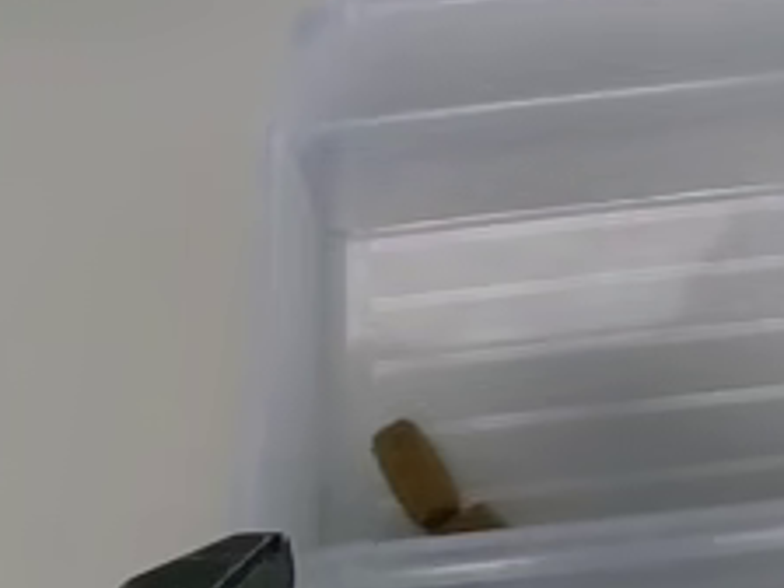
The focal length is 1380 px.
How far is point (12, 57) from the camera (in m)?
0.287
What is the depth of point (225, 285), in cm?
25.0
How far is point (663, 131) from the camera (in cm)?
25.9
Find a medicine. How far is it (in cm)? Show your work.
Position in the image: (418, 477)
Edge pixels: (392, 426), (444, 529)
Span in the image = sqrt((444 - 392)**2 + (529 - 426)**2) = 115 px
True span ~ 1.8 cm
Depth = focal length * true span / span in the image = 1380 * 1.8 / 115 = 21.6 cm
